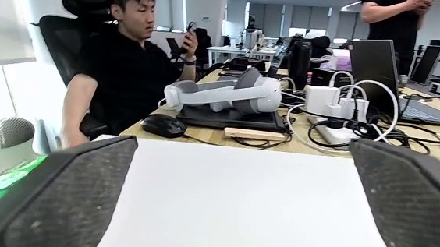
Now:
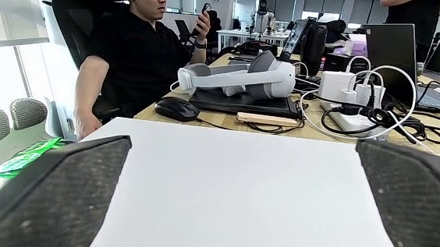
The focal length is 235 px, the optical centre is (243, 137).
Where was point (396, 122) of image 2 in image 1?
[380, 135]
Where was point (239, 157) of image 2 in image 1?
[225, 174]
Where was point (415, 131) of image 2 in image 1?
[399, 143]
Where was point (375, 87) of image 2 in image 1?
[358, 101]
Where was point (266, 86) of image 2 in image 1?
[252, 101]
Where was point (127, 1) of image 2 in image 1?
[116, 22]
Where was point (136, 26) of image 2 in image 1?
[125, 45]
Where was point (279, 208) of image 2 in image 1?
[265, 225]
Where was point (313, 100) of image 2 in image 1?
[300, 114]
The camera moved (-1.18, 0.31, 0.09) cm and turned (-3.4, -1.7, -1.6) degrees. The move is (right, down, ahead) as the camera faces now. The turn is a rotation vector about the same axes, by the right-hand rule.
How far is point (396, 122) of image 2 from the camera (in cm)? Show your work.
In image 1: (380, 135)
Lens distortion: small
Without the rotation = (380, 135) rotated by (3.4, 1.7, 1.6) degrees = (390, 125)
Shift in x = 390 - 396 = -6 px, too small to triangulate
Estimated depth ~ 46.5 cm
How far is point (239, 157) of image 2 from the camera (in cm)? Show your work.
In image 1: (225, 174)
Lens distortion: small
Without the rotation = (225, 174) rotated by (3.4, 1.7, 1.6) degrees = (231, 159)
Shift in x = 231 - 239 = -8 px, too small to triangulate
Estimated depth ~ 38.4 cm
